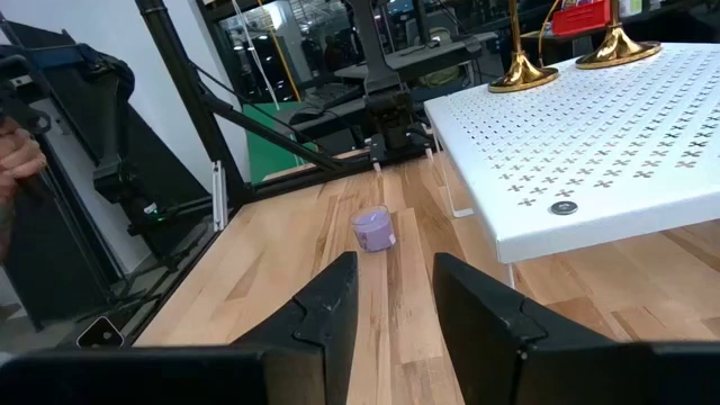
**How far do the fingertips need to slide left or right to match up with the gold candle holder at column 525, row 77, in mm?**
right: 140 mm

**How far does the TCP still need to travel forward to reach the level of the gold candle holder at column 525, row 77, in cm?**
27.2 cm

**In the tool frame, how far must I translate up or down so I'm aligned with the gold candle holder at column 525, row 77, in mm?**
up: 47 mm

